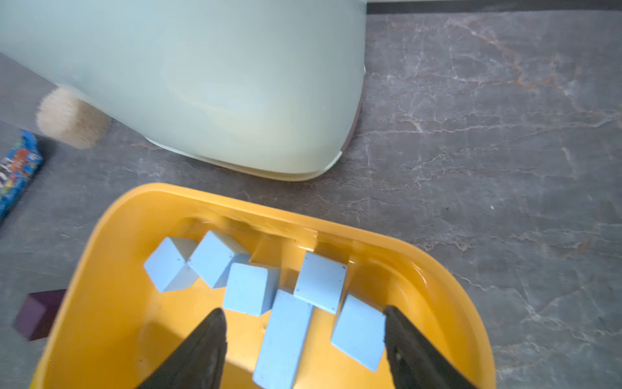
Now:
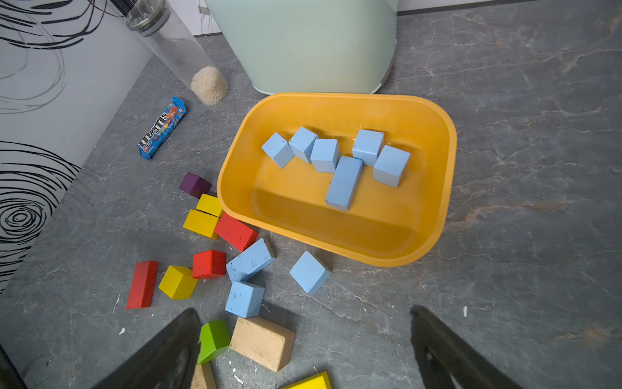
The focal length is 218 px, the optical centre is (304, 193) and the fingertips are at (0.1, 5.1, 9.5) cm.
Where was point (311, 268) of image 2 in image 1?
out of view
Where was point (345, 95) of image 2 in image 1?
[272, 212]
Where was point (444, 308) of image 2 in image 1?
out of view
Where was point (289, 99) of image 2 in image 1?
[176, 196]
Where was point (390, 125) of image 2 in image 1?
[356, 244]
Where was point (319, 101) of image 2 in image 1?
[229, 208]
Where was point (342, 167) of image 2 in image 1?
[280, 316]
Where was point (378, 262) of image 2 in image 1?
out of view
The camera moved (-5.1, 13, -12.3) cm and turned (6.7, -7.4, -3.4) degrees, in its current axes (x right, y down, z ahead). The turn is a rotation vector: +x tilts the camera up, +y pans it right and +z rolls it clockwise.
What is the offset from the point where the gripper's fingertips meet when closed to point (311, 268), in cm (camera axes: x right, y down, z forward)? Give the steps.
Same point in image 1: out of view, so can't triangulate
Estimated depth ~ 23.1 cm
Right of the camera ~ 0.8 cm
Down from the camera ~ 7.4 cm
From the fingertips = (right, down, depth) - fingertips = (0.8, 7.4, 23.1) - (0.1, 5.1, 9.5) = (0.7, 2.3, 13.6) cm
Is that point where the fingertips would close? no
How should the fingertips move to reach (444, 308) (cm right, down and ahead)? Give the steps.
Same point in image 1: out of view, so can't triangulate
Estimated depth ~ 20.7 cm
Right of the camera ~ 13.4 cm
Down from the camera ~ 10.2 cm
From the fingertips = (right, down, depth) - fingertips = (13.4, 10.2, 20.7) - (0.1, 5.1, 9.5) = (13.3, 5.1, 11.2) cm
Is that point where the fingertips would close? no
